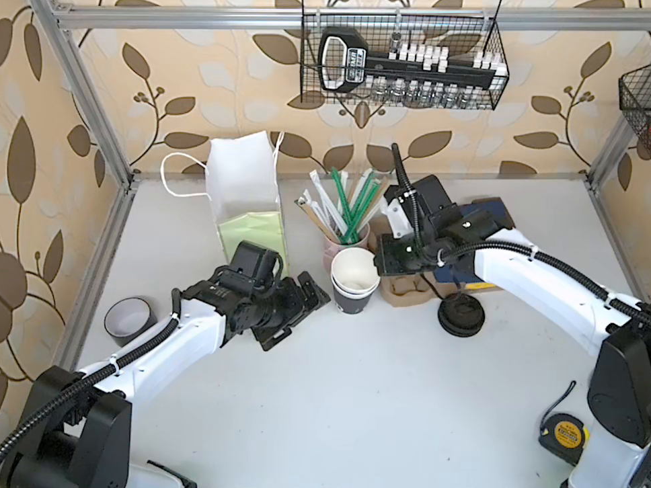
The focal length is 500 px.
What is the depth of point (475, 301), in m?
0.978
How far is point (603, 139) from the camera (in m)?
1.173
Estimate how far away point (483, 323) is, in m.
0.965
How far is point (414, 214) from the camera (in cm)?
69.9
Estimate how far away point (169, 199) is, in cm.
81.8
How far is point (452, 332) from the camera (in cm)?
95.6
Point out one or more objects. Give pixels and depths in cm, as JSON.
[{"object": "black plastic cup lid", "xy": [460, 314], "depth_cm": 96.3}, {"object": "white wrapped straw", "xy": [331, 207], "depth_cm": 98.0}, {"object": "black tool in basket", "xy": [346, 65], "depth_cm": 86.1}]
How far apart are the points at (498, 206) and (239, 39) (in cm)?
65.5
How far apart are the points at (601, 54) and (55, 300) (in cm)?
120.4
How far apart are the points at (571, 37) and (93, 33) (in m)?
0.946
